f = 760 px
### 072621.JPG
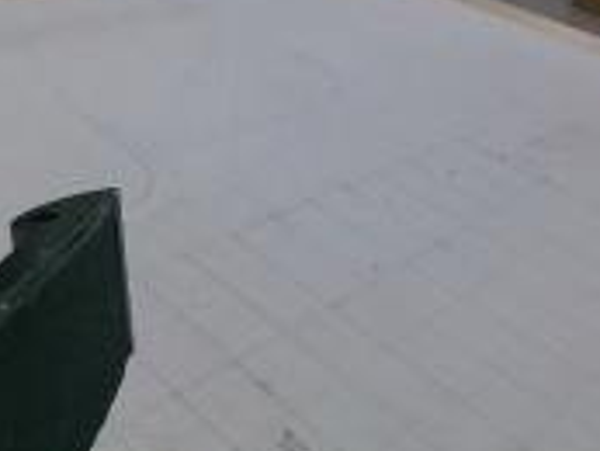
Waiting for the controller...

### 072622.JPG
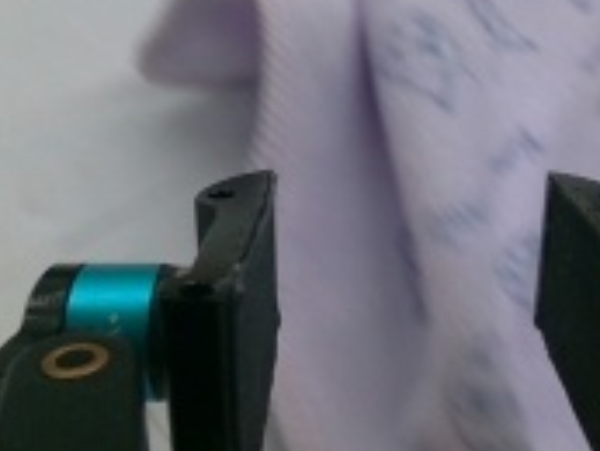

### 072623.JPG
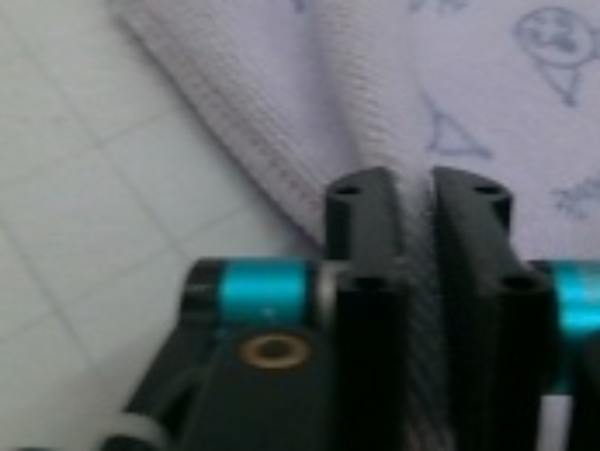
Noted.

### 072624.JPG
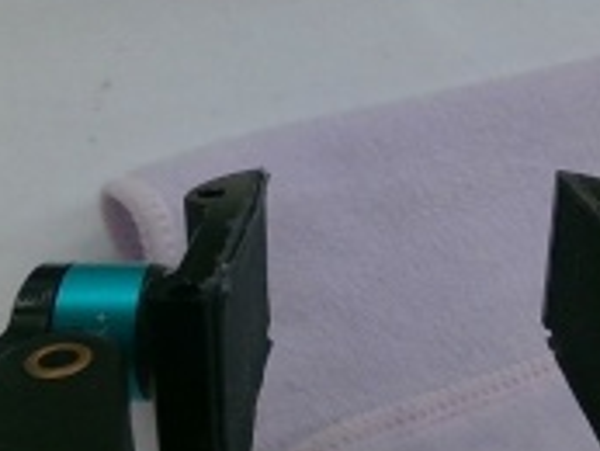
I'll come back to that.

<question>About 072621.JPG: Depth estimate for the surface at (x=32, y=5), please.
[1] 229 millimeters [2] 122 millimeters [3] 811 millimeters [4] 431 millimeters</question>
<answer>4</answer>
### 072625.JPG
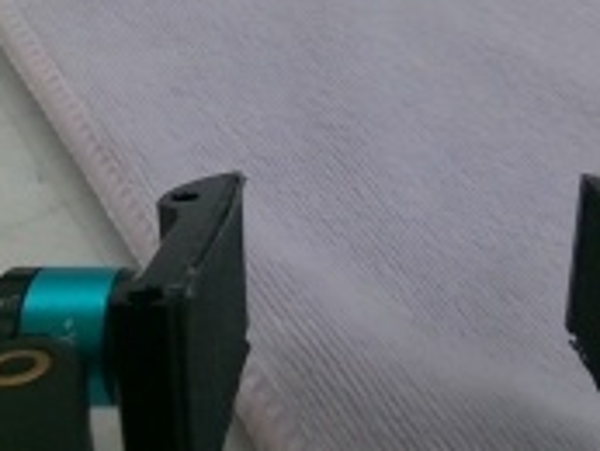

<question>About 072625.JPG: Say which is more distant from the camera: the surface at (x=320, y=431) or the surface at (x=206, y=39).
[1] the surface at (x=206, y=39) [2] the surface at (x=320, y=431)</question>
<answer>1</answer>
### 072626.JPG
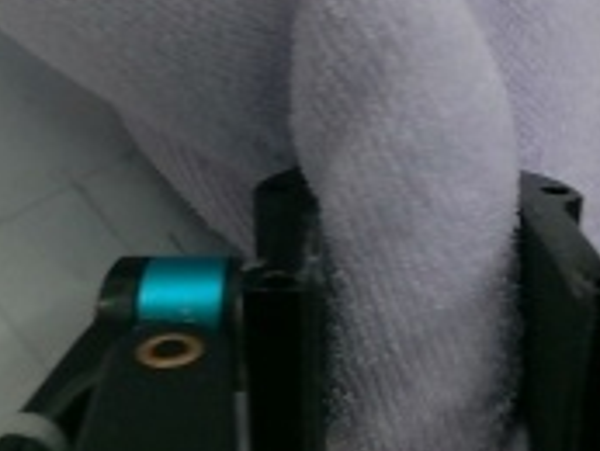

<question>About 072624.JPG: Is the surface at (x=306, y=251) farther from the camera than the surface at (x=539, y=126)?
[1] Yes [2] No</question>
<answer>2</answer>
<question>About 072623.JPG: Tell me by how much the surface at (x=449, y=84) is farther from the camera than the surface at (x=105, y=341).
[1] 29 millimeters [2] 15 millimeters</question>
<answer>1</answer>
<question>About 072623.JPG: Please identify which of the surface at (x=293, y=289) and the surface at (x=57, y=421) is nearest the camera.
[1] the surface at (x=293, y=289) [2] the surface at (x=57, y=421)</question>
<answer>1</answer>
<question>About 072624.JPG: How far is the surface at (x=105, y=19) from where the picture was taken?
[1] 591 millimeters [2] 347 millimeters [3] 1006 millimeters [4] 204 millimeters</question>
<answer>4</answer>
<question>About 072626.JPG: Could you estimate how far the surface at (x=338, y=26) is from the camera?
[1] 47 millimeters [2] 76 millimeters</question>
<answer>2</answer>
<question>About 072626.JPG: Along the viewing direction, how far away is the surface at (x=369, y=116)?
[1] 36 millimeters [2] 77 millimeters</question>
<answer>2</answer>
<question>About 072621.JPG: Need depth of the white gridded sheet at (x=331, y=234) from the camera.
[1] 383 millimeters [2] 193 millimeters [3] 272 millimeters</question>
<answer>3</answer>
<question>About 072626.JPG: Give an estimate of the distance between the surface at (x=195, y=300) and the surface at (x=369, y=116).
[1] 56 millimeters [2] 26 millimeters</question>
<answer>2</answer>
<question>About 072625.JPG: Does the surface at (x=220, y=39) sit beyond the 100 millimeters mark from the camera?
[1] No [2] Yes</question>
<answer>2</answer>
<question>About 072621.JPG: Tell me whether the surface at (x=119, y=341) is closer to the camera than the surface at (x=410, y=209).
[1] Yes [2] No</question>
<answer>1</answer>
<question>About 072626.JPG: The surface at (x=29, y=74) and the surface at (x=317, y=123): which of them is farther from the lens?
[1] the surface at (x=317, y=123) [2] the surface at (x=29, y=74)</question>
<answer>2</answer>
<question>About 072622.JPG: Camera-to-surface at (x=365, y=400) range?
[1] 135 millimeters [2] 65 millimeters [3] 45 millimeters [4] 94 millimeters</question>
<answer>1</answer>
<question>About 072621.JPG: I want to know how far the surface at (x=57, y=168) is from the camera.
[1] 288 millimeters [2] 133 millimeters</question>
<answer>1</answer>
